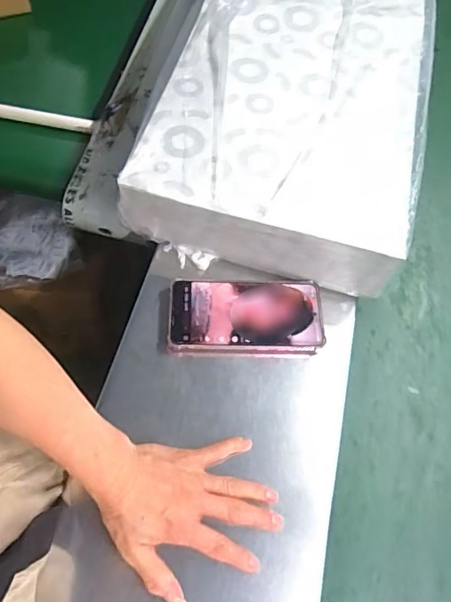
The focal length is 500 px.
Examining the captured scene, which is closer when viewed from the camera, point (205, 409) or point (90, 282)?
point (205, 409)

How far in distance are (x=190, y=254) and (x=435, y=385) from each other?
0.305 m

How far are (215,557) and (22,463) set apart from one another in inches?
6.84

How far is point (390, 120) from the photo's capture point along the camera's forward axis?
578 millimetres

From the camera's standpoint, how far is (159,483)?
43.2cm

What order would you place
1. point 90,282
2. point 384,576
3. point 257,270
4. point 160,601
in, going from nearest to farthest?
point 160,601 < point 384,576 < point 257,270 < point 90,282

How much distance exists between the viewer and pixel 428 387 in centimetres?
55.7

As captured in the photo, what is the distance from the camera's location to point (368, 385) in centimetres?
55.1

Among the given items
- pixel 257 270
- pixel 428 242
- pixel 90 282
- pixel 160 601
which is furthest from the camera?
pixel 90 282

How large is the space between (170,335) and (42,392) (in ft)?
0.574

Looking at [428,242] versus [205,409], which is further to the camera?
[428,242]

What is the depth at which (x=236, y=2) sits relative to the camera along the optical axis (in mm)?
651

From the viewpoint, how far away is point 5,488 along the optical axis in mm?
358

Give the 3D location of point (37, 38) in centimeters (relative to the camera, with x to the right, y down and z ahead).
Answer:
(-32.8, -45.9, 83.3)

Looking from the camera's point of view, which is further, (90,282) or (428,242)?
(90,282)

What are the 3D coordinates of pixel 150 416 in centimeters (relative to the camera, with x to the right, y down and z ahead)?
(-7.3, 11.0, 49.1)

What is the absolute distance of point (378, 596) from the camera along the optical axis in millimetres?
467

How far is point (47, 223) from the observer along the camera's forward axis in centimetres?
98.9

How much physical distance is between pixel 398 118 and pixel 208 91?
22.6 centimetres

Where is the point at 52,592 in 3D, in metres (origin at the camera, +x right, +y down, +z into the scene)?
(-0.151, 0.251, 0.449)

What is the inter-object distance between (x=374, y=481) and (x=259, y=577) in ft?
0.485

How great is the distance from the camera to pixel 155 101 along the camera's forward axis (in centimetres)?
57.5

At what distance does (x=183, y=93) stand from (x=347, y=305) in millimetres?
319
